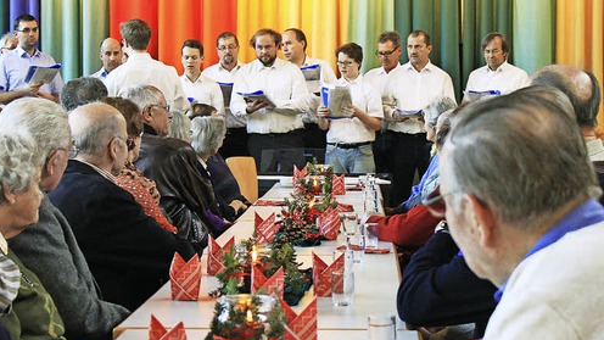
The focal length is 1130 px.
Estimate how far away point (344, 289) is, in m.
3.318
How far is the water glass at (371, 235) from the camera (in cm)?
446.9
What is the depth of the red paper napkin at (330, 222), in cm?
481.2
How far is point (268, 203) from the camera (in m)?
6.508
